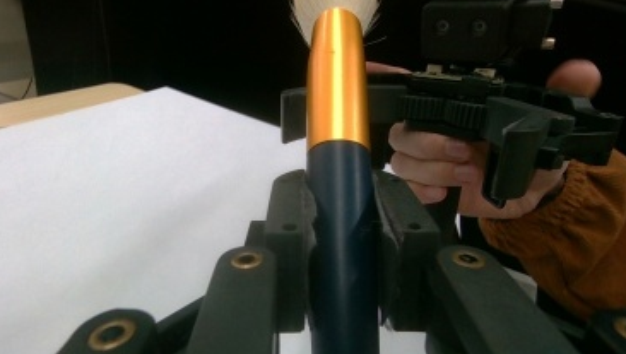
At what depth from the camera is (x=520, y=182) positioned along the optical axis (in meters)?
0.12

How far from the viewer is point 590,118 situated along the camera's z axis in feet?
0.50

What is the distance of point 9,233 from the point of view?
0.854 ft

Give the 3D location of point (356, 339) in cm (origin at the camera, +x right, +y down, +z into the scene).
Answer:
(0.8, 3.1, 7.2)

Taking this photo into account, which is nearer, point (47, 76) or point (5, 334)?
point (5, 334)

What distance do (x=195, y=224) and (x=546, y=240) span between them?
27.4 centimetres

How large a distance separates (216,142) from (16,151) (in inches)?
8.34

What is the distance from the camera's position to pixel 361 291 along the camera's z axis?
74 mm

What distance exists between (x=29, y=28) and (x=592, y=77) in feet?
4.46

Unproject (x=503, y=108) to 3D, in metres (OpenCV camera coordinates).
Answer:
(0.085, -0.030, 0.167)

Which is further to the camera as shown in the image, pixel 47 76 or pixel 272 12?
pixel 47 76

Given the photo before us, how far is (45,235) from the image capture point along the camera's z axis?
10.58 inches

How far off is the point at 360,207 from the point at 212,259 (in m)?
0.24

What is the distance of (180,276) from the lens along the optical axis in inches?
10.62

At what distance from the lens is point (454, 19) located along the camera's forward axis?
200 mm

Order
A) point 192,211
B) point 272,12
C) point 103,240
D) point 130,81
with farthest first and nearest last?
point 130,81 > point 272,12 > point 192,211 > point 103,240

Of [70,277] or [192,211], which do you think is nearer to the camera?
[70,277]

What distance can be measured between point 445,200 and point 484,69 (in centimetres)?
7.7

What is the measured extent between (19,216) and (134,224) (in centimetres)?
8.3

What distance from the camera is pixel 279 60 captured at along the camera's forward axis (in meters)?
1.03

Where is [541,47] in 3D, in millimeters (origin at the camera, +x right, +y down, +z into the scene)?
(117, -67, 193)

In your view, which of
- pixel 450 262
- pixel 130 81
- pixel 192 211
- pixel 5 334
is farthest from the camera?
pixel 130 81

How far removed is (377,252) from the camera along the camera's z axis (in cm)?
7.7
